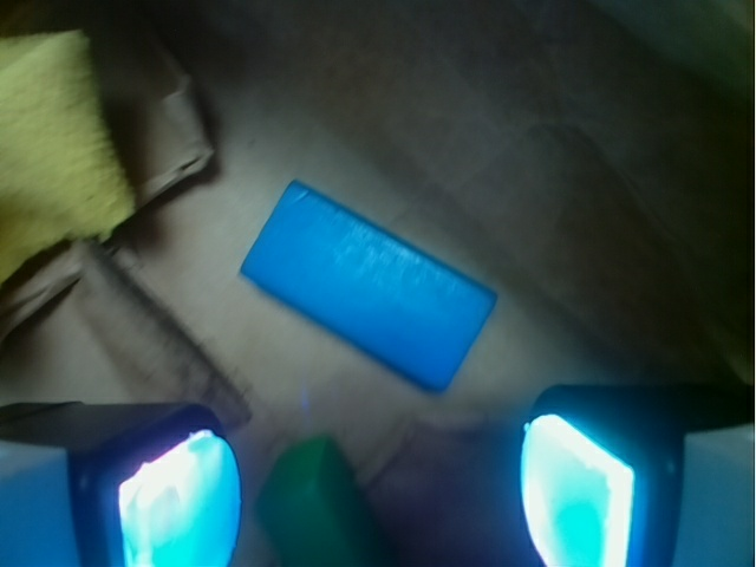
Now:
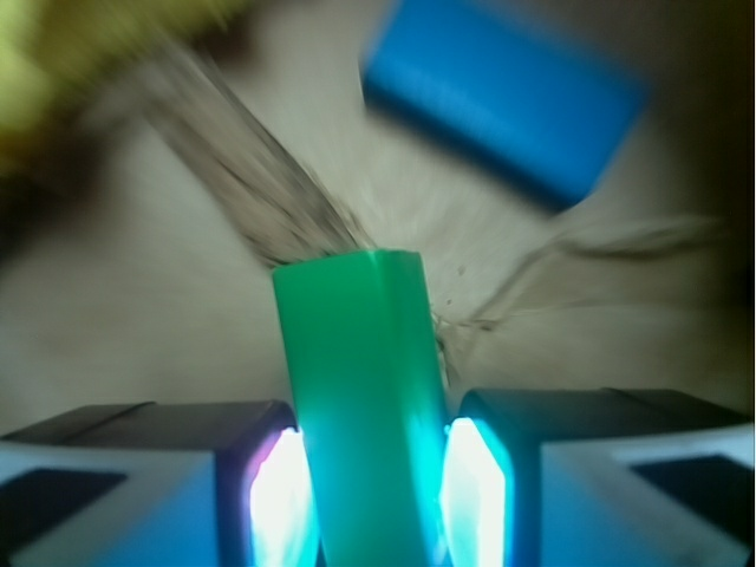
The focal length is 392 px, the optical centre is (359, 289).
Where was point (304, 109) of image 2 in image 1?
[204, 287]
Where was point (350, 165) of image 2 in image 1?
[244, 339]
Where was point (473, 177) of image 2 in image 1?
[355, 351]
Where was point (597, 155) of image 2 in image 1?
[457, 351]
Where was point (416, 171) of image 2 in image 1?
[303, 345]
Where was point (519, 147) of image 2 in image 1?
[381, 344]
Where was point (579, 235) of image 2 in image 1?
[453, 409]
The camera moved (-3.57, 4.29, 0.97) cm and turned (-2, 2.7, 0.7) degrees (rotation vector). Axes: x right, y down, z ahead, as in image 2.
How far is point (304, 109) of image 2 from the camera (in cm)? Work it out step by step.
Same point in image 1: (204, 287)
Lens distortion: small
Corrected for the turn = (204, 287) rotated by (2, -2.7, -0.7) degrees = (182, 275)
Parallax in y = 275 - 109 = 166 px
Pixels from centre = 275 - 289 = -14 px
Depth = (focal length * move down - pixels from centre * move ahead) / parallax = (392 * 4.29 - (-14) * 0.97) / 166 = (1681.68 - (-13.58)) / 166 = 1695.26 / 166 = 10.2 cm
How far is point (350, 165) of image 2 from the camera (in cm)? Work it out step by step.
Same point in image 1: (244, 339)
Lens distortion: small
Corrected for the turn = (244, 339) rotated by (2, -2.7, -0.7) degrees = (225, 327)
Parallax in y = 327 - 165 = 162 px
Pixels from centre = 327 - 289 = 38 px
Depth = (focal length * move down - pixels from centre * move ahead) / parallax = (392 * 4.29 - 38 * 0.97) / 162 = (1681.68 - 36.86) / 162 = 1644.82 / 162 = 10.2 cm
